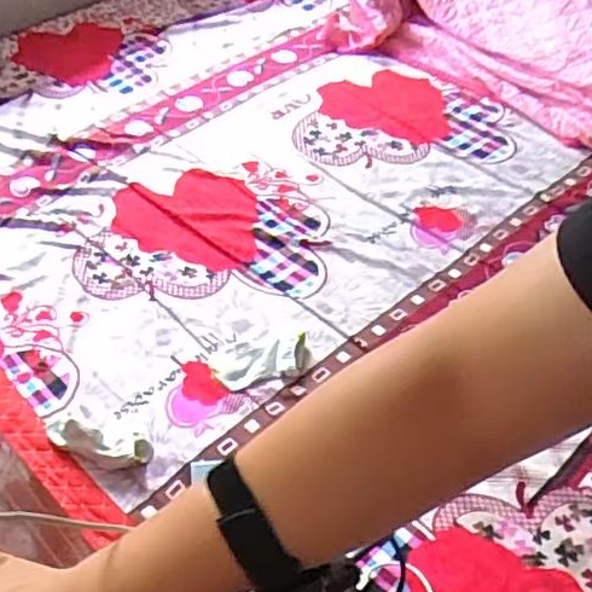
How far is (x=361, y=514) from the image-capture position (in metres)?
0.344

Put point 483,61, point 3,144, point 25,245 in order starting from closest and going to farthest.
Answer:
point 25,245
point 3,144
point 483,61

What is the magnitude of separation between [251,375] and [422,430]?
70.9 cm

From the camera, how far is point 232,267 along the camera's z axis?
1209 millimetres

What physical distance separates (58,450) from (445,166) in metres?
0.950

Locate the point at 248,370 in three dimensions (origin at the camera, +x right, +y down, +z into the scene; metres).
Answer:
(-0.074, 0.115, 1.036)

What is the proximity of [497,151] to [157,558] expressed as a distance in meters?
1.326

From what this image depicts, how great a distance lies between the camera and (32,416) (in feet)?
3.154

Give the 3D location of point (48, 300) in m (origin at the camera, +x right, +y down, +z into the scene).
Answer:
(-0.420, 0.007, 1.137)

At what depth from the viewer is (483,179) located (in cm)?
142.4

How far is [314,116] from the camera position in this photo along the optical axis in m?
1.519

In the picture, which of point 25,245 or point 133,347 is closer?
point 133,347

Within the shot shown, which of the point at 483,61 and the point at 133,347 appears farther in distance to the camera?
the point at 483,61

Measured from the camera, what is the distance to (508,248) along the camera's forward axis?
1257 mm

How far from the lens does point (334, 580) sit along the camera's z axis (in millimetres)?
384

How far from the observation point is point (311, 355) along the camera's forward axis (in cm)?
106.3

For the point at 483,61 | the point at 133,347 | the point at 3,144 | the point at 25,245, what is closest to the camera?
the point at 133,347

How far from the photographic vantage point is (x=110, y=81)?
1.594m

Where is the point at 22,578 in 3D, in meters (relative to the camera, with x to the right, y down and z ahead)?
(-0.158, 0.162, 0.370)

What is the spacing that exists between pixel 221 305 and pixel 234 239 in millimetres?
158

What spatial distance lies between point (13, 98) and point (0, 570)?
1.355 metres

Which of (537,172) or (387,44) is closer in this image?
(537,172)

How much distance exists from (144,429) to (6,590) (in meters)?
0.600
